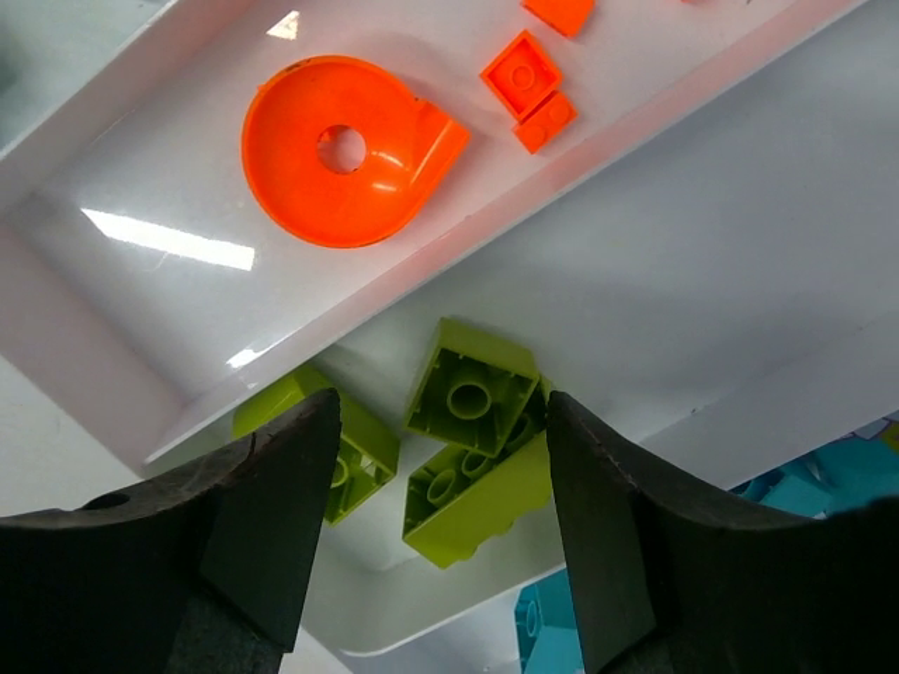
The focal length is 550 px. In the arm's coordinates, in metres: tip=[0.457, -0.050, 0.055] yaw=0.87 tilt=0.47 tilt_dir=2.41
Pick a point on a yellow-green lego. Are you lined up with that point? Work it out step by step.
Yellow-green lego: at (479, 379)
Going straight down, the gripper lands at: (442, 374)
Gap right in the picture ~ 0.011 m
Gap up in the picture ~ -0.001 m
Picture right, in the arm's axes = (cos(yaw), sin(yaw)) = (cos(0.87), sin(0.87)) = (0.645, 0.764)
Picture up, in the arm's axes = (-sin(yaw), cos(yaw)) = (-0.764, 0.645)
Move = gap right * picture right + gap up * picture up = 0.011 * (0.645, 0.764) + (-0.001) * (-0.764, 0.645) = (0.008, 0.008) m
Target = tip + move = (0.457, -0.050) + (0.008, 0.008) = (0.465, -0.042) m
Length of the move = sqrt(0.008**2 + 0.008**2) = 0.011 m
Lined up (within 0.02 m)? 0.011 < 0.02, so yes
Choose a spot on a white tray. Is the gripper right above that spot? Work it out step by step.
White tray: at (148, 343)
Going straight down, the gripper lands at: (442, 374)
Gap right in the picture ~ -0.096 m
Gap up in the picture ~ 0.002 m
Picture right, in the arm's axes = (cos(yaw), sin(yaw)) = (cos(0.87), sin(0.87)) = (0.645, 0.764)
Picture up, in the arm's axes = (-sin(yaw), cos(yaw)) = (-0.764, 0.645)
Move = gap right * picture right + gap up * picture up = -0.096 * (0.645, 0.764) + 0.002 * (-0.764, 0.645) = (-0.063, -0.072) m
Target = tip + move = (0.457, -0.050) + (-0.063, -0.072) = (0.394, -0.122) m
Length of the move = sqrt((-0.063)**2 + (-0.072)**2) = 0.096 m
Lined up (within 0.02 m)? 0.096 >= 0.02, so no
